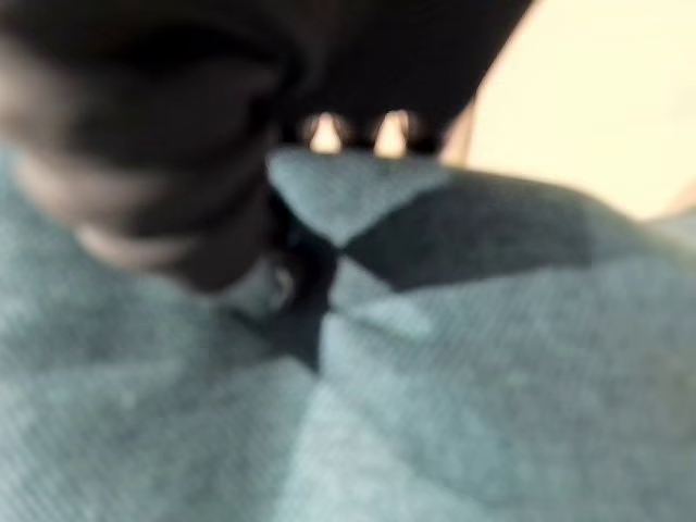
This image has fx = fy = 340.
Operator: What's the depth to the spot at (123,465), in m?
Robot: The depth of the spot at (123,465) is 0.071 metres.
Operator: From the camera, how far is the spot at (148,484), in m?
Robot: The distance from the camera to the spot at (148,484) is 0.072 metres.
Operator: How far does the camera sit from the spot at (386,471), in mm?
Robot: Measured from the camera, the spot at (386,471) is 79 millimetres away.
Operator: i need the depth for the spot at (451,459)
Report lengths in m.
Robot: From the lens, the spot at (451,459) is about 0.078 metres away.
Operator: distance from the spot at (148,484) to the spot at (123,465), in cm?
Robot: The real-world distance between the spot at (148,484) and the spot at (123,465) is approximately 0.7 centimetres.
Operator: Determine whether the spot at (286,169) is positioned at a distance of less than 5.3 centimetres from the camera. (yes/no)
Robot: no
